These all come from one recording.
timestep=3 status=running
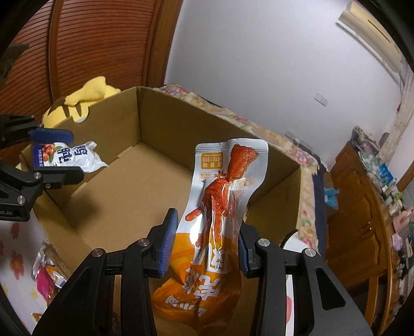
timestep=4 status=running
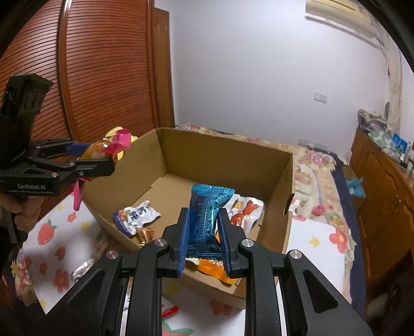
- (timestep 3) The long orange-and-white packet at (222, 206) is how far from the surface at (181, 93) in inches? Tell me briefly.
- Straight line: 48.2 in.
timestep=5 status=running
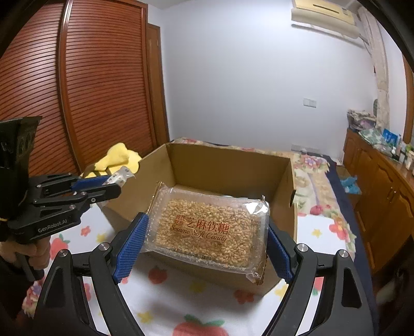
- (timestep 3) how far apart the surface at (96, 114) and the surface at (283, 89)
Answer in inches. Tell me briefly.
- That's roughly 71.9 in.
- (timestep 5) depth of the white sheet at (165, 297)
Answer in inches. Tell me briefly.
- Maybe 7.4 in.
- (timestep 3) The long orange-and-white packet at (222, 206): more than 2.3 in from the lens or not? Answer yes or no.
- yes
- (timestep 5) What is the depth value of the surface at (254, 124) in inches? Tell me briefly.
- Approximately 74.4 in.
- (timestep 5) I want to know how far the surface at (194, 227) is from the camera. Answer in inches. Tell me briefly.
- I'd estimate 4.0 in.
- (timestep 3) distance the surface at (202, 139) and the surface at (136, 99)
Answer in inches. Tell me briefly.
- Roughly 5.9 in.
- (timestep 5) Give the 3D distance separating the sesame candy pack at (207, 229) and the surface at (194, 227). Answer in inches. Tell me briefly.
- Somewhere around 0.4 in.
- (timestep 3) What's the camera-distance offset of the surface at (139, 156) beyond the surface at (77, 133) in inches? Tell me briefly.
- Depth difference is 4.7 in.
